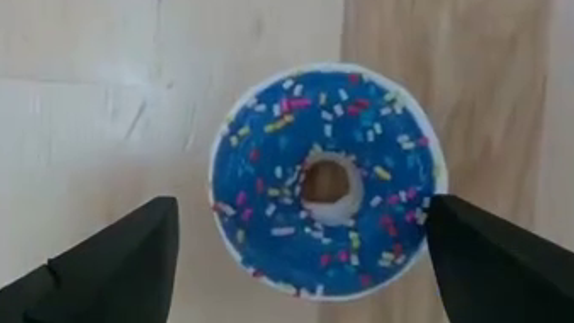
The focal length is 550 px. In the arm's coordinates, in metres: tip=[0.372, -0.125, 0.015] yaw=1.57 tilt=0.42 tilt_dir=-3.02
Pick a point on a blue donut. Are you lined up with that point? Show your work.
Blue donut: at (326, 113)
Going straight down, the gripper lands at: (307, 223)
Offset right in the picture ≈ 0.004 m
Offset up in the picture ≈ 0.022 m
Picture right, in the arm's axes = (cos(yaw), sin(yaw)) = (cos(1.57), sin(1.57)) = (0.001, 1.000)
Picture up, in the arm's axes = (-sin(yaw), cos(yaw)) = (-1.000, 0.001)
Move = offset right × picture right + offset up × picture up = 0.004 × (0.001, 1.000) + 0.022 × (-1.000, 0.001) = (-0.022, 0.004) m
Goal = tip + move = (0.372, -0.125) + (-0.022, 0.004) = (0.350, -0.121) m
Length of the move = √((-0.022)² + 0.004²) = 0.022 m
Lined up (within 0.02 m)? 0.022 ≥ 0.02, so no
